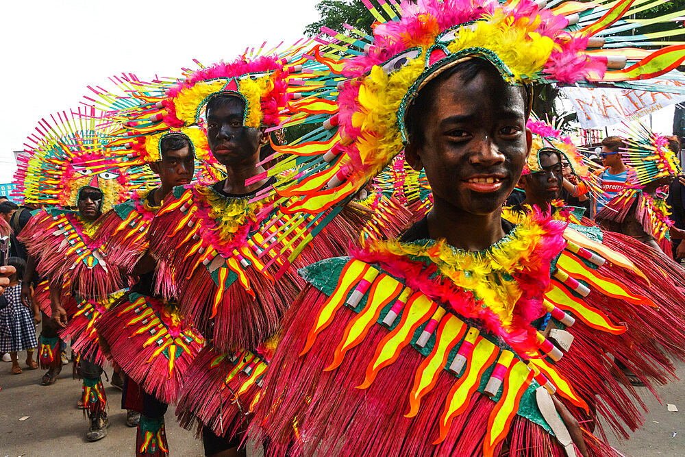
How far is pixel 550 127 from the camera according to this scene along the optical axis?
3.85 metres

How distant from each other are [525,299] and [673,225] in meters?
6.58

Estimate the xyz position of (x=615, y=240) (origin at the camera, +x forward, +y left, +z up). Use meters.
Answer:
(1.65, -0.88, -0.04)

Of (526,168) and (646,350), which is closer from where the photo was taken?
(646,350)

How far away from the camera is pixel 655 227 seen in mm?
6039

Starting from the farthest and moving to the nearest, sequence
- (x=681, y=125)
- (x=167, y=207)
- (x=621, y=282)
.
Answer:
1. (x=681, y=125)
2. (x=167, y=207)
3. (x=621, y=282)

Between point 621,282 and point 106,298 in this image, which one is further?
point 106,298

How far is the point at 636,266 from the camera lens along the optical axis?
158cm

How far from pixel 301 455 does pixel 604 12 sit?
57.9 inches

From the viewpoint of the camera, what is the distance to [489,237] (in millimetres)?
1544

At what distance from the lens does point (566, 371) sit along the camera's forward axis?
1425mm

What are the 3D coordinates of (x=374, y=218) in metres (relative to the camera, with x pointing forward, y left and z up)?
(3.67, -0.23, 0.07)

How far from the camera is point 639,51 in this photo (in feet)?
4.37

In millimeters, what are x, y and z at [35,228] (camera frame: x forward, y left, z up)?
(6012, 3617, 0)

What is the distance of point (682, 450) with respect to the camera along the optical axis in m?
3.84

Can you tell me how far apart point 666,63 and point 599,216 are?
5.50 metres

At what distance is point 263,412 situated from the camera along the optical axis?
4.92 ft

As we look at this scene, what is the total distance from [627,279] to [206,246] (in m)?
2.04

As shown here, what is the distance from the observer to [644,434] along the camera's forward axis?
4133 mm

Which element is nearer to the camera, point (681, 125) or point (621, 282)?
point (621, 282)

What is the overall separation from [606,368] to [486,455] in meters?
0.52

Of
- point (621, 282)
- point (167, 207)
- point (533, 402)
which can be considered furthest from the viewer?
point (167, 207)

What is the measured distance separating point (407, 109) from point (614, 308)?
2.78 ft
